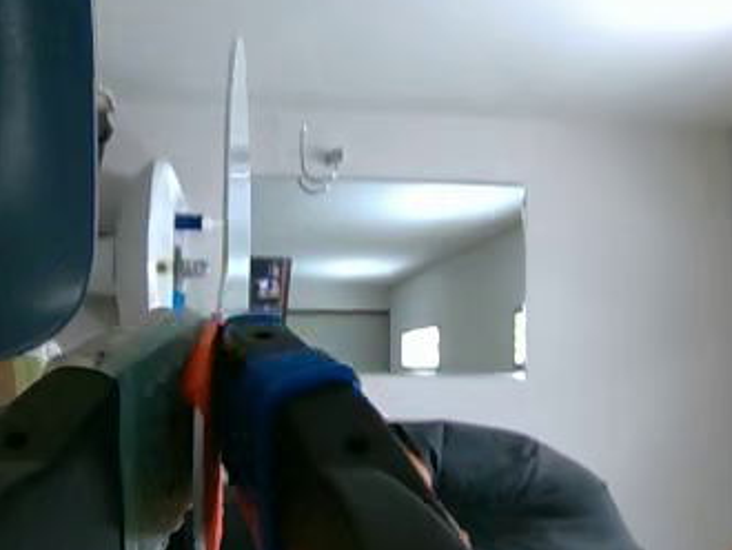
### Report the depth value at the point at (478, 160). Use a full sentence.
Relative to the camera, the point at (478, 160) sits at a depth of 9.4 feet.

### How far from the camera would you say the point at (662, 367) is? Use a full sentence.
The distance between the camera and the point at (662, 367) comes out to 9.4 feet.

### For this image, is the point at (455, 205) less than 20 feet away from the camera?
Yes

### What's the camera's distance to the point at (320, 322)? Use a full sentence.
Looking through the camera, the point at (320, 322) is about 10.2 feet away.

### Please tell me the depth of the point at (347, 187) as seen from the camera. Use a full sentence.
The z-distance from the camera to the point at (347, 187) is 9.2 feet.

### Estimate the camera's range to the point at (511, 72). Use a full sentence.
The point at (511, 72) is at a depth of 8.3 feet.

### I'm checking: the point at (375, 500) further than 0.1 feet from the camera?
Yes

